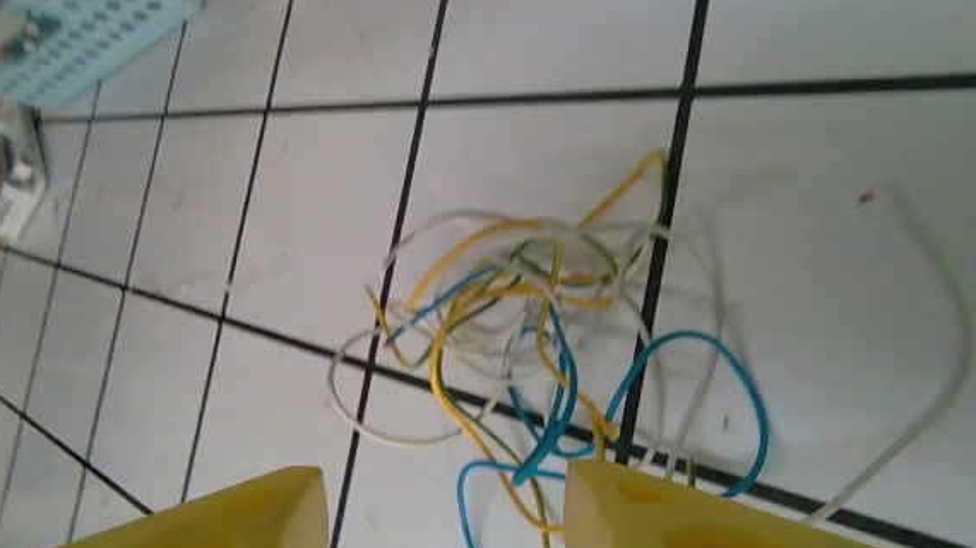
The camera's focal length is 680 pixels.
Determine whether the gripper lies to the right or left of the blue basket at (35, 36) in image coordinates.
right

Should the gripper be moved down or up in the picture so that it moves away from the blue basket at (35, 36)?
down

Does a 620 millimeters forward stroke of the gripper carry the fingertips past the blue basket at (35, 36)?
yes

